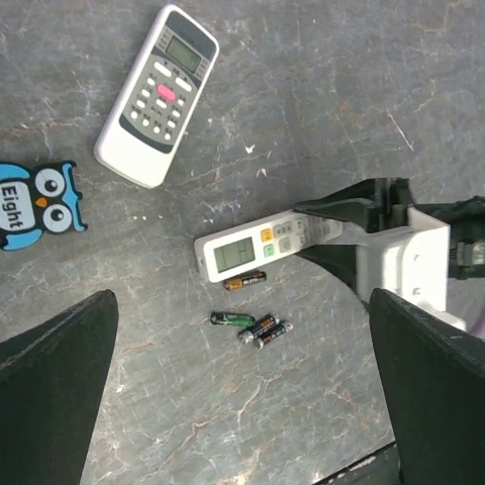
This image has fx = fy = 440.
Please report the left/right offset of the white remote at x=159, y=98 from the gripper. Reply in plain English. Estimate: 6.1 cm left.
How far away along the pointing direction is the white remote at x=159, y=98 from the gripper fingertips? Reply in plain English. Something like 20.5 cm.
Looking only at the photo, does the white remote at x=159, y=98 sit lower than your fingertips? No.
